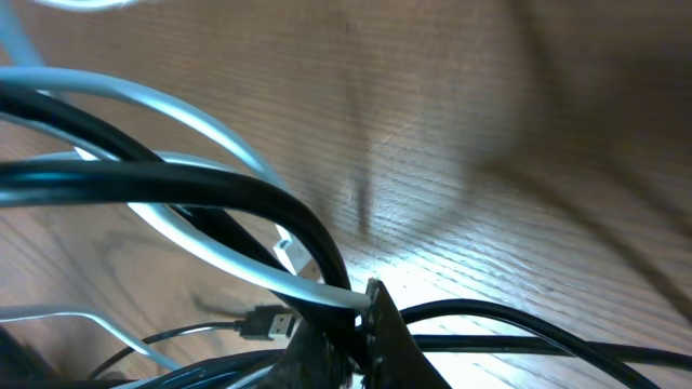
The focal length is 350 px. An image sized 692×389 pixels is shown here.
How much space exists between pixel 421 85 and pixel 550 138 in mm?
53

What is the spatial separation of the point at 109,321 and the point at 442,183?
0.288m

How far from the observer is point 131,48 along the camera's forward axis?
22.7cm

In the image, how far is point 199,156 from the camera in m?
0.210

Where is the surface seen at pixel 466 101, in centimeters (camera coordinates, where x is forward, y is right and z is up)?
(13.7, 4.9, 3.6)

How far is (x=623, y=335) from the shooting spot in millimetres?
123

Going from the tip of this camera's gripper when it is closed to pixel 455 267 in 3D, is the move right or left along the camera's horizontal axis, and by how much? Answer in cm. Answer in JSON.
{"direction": "right", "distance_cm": 4.8}

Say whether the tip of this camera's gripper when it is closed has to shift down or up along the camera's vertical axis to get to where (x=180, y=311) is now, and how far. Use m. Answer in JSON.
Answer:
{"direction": "down", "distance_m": 0.046}

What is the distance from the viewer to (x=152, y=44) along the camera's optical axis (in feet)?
0.711

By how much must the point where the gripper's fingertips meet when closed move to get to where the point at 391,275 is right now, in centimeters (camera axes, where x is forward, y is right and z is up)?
(6.7, 2.3, -0.3)

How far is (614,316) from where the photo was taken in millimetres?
123

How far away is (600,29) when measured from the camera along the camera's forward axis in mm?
115

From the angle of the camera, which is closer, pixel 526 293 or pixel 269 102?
pixel 526 293

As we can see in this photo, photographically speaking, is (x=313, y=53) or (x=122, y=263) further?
(x=122, y=263)

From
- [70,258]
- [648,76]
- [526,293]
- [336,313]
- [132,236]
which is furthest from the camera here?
[70,258]

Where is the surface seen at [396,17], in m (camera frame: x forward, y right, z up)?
(0.146, 0.022, 0.073)

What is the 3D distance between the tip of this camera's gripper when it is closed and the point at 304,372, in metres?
0.037

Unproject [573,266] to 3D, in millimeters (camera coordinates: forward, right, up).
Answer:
(127, 84, -27)

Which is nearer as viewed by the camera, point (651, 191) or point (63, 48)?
point (651, 191)

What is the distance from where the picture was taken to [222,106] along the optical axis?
0.645 feet

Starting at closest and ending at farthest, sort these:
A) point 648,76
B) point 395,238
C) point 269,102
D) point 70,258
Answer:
point 648,76 < point 395,238 < point 269,102 < point 70,258

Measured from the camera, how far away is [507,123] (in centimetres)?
13.2

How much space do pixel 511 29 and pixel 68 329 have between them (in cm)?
40.7

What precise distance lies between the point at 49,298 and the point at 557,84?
1.406 feet

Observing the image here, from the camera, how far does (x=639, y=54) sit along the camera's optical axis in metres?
0.112

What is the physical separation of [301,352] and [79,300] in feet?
1.079

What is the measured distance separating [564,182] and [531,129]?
0.022 meters
